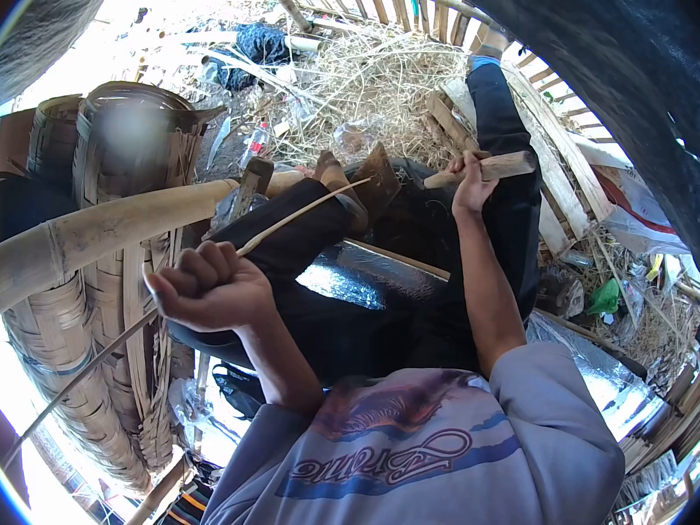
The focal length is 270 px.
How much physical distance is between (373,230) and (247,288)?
577mm

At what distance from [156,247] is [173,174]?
16.3cm

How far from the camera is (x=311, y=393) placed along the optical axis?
294 millimetres

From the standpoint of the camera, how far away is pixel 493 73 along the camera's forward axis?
0.494 m

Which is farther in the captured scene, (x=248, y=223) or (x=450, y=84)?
(x=450, y=84)

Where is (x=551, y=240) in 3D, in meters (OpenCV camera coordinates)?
(0.566, -0.060, 0.597)

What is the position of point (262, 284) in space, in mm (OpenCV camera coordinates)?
(-81, 20, 240)

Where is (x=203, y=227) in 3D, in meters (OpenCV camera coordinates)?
(-0.386, -0.090, 0.628)

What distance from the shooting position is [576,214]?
0.578 m

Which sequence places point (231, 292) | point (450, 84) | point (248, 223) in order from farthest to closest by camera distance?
point (450, 84)
point (248, 223)
point (231, 292)

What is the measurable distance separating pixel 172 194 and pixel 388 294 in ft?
1.544

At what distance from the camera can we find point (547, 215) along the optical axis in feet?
1.946

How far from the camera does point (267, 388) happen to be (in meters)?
0.285

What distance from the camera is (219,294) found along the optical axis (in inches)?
7.47

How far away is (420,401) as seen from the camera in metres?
0.282

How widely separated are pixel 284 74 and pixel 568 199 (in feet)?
3.977

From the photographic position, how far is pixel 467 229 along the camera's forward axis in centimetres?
40.2

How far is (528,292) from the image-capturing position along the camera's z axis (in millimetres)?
391

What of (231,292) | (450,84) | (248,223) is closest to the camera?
(231,292)

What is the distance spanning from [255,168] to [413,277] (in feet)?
1.343

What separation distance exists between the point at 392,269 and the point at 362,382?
24.6 cm
